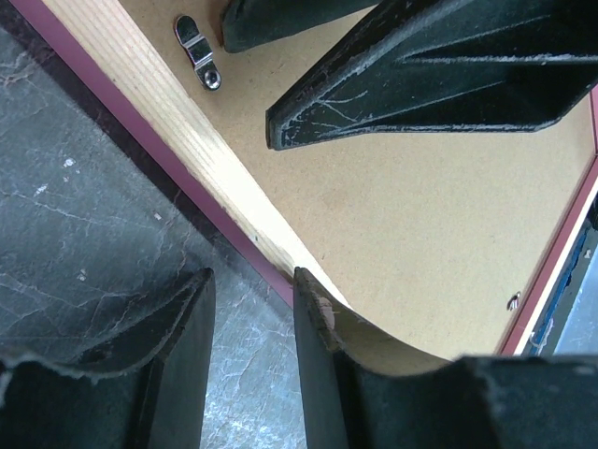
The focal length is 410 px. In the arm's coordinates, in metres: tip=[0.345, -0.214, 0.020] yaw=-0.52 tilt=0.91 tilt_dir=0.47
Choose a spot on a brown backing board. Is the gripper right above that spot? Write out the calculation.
Brown backing board: at (422, 212)
Spot straight below the gripper: (233, 268)
Error right in the picture ≈ 0.117 m
Error up in the picture ≈ 0.013 m
Picture right, in the arm's axes = (cos(yaw), sin(yaw)) = (cos(-0.52), sin(-0.52)) = (0.868, -0.497)
Picture up, in the arm's axes = (-sin(yaw), cos(yaw)) = (0.497, 0.868)
Move = error right × picture right + error up × picture up = 0.117 × (0.868, -0.497) + 0.013 × (0.497, 0.868) = (0.108, -0.047) m
New position = tip + move = (0.345, -0.214) + (0.108, -0.047) = (0.453, -0.261) m
Distance to move = √(0.108² + (-0.047)²) = 0.118 m
Lined up (within 0.02 m)? 0.118 ≥ 0.02, so no
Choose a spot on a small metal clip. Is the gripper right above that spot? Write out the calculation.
Small metal clip: at (191, 37)
Spot straight below the gripper: (233, 268)
Error right in the picture ≈ -0.023 m
Error up in the picture ≈ 0.078 m
Picture right, in the arm's axes = (cos(yaw), sin(yaw)) = (cos(-0.52), sin(-0.52)) = (0.868, -0.497)
Picture up, in the arm's axes = (-sin(yaw), cos(yaw)) = (0.497, 0.868)
Move = error right × picture right + error up × picture up = -0.023 × (0.868, -0.497) + 0.078 × (0.497, 0.868) = (0.019, 0.079) m
New position = tip + move = (0.345, -0.214) + (0.019, 0.079) = (0.364, -0.135) m
Distance to move = √(0.019² + 0.079²) = 0.081 m
Lined up (within 0.02 m)? 0.081 ≥ 0.02, so no
